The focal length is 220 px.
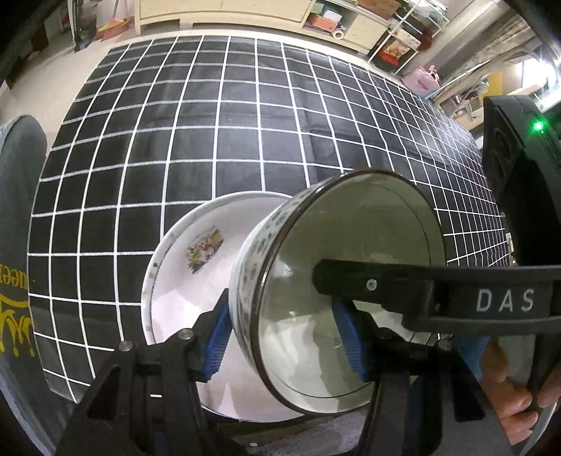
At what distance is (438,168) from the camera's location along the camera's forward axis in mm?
378

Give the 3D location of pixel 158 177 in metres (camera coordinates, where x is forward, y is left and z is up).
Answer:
(0.186, 0.128, 0.058)

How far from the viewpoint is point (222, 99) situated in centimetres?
23.4

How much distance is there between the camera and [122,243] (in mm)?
158

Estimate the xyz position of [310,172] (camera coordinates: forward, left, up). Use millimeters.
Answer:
(248, -29, 74)

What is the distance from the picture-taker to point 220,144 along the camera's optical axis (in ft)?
0.716

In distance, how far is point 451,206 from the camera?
14.19 inches

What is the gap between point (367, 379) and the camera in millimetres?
62

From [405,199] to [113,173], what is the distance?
0.851 ft

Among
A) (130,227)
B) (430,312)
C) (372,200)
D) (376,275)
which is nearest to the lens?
(430,312)

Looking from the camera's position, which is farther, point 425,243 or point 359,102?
point 359,102

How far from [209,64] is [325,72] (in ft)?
0.713

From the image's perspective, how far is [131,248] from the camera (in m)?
0.160

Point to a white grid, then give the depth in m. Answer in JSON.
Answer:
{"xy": [228, 122], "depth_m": 0.229}

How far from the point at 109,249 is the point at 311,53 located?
490 mm

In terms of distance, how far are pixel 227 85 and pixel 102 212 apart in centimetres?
22.9

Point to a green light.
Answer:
(538, 126)

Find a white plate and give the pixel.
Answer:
[189,259]

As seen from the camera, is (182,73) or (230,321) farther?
(182,73)

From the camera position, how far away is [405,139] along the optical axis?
354 mm
